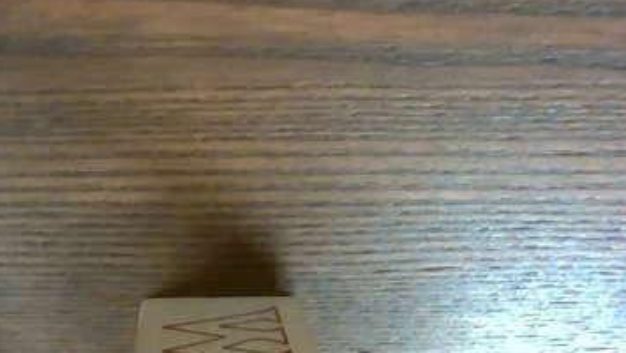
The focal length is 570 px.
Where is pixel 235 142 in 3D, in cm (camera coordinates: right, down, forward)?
(-1.4, -0.6, 10.2)

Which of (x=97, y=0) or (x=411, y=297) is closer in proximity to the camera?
(x=97, y=0)

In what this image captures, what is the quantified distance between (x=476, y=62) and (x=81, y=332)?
0.289 ft

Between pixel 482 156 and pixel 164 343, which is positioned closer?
pixel 164 343

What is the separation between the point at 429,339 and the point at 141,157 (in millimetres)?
68

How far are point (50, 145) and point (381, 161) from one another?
6.0 centimetres

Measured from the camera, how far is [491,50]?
0.353 ft

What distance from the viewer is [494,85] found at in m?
0.109

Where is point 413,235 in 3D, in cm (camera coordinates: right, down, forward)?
(1.8, 1.1, 11.3)

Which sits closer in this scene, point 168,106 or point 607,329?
point 168,106

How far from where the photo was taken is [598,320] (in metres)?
0.126

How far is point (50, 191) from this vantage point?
0.096m

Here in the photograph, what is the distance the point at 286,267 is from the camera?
4.30 inches

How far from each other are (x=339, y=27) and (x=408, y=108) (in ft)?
0.063

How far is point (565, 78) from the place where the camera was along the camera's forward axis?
4.39 inches

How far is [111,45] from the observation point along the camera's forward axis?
0.305ft

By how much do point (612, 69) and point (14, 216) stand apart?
0.111 meters

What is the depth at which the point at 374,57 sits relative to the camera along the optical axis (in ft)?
0.339

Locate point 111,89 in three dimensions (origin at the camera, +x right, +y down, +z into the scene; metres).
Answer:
(-0.035, -0.015, 0.095)

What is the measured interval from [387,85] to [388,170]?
0.015 meters

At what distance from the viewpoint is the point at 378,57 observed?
103 mm
